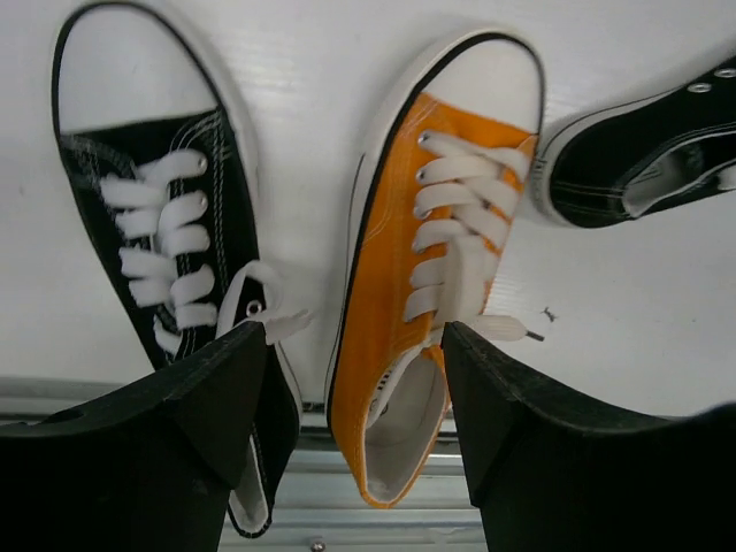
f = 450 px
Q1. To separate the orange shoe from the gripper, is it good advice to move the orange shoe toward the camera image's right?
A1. yes

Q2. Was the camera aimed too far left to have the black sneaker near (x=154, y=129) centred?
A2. no

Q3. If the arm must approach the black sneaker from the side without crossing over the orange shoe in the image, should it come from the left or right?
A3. left

